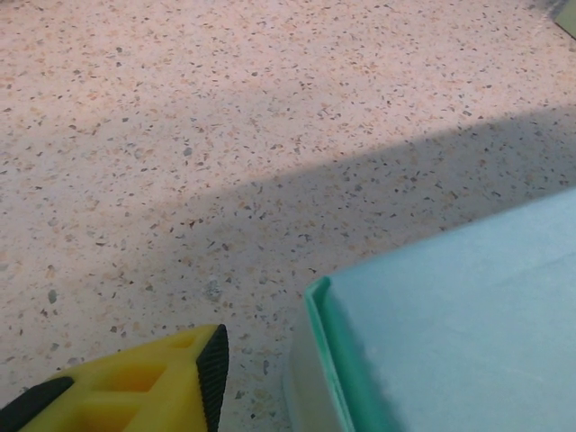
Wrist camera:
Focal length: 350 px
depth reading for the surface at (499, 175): 18 cm.
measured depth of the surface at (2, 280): 14 cm.
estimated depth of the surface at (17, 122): 18 cm.
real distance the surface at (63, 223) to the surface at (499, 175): 21 cm.
